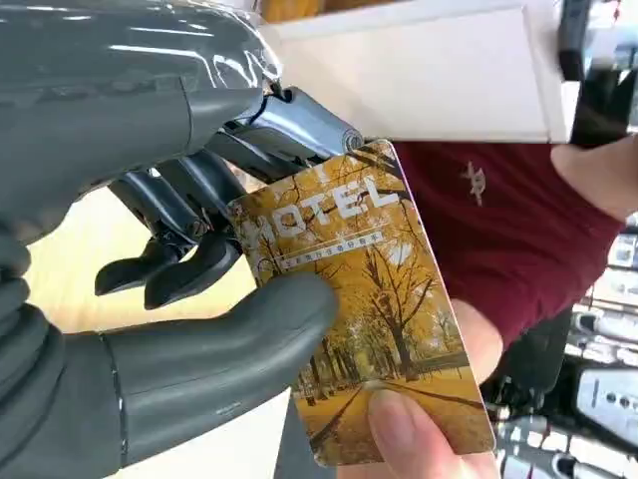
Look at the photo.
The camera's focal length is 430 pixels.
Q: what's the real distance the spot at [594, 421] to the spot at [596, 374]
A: 158 millimeters.
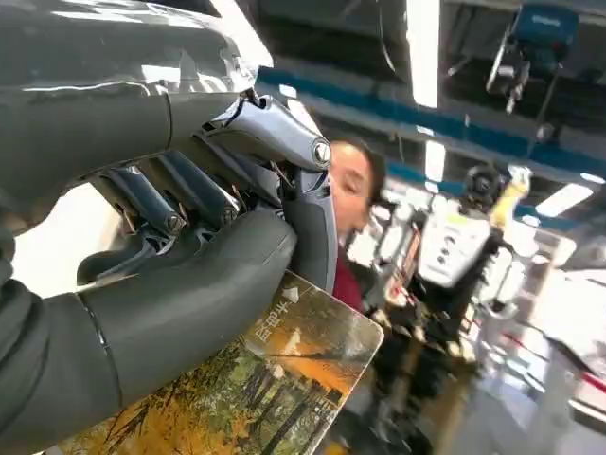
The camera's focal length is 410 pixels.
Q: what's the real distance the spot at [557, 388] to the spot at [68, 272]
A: 2922 millimeters.
